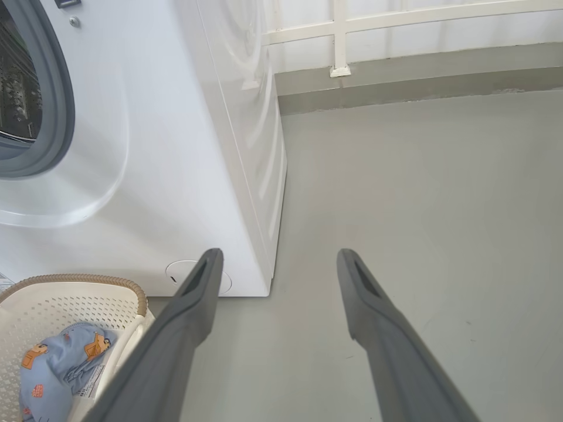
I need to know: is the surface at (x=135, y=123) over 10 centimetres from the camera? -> Yes.
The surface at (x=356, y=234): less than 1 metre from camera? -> Yes.
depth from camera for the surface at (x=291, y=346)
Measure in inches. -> 17.0 inches.
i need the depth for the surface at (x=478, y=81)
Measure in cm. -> 87.6 centimetres.
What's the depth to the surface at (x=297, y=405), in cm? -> 37.4 centimetres.
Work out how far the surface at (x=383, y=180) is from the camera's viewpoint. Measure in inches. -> 26.6 inches.
